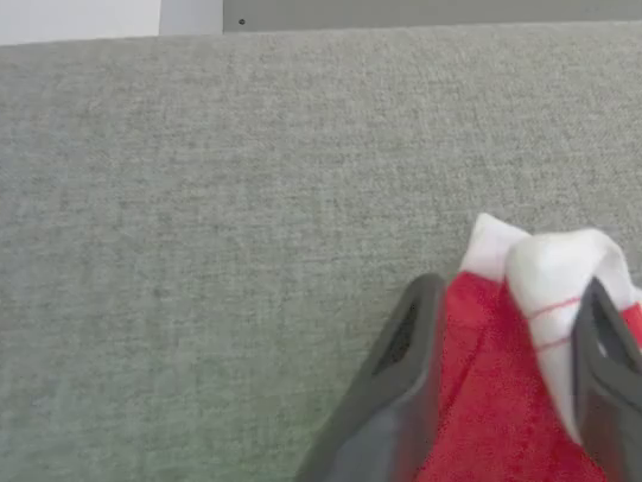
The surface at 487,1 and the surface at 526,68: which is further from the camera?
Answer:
the surface at 487,1
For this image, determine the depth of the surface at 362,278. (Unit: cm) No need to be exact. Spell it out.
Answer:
thirteen centimetres
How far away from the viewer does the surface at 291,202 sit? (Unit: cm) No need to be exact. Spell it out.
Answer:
fourteen centimetres
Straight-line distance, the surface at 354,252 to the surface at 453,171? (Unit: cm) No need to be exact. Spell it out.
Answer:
three centimetres
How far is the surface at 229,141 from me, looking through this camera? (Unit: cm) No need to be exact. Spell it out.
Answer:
fifteen centimetres
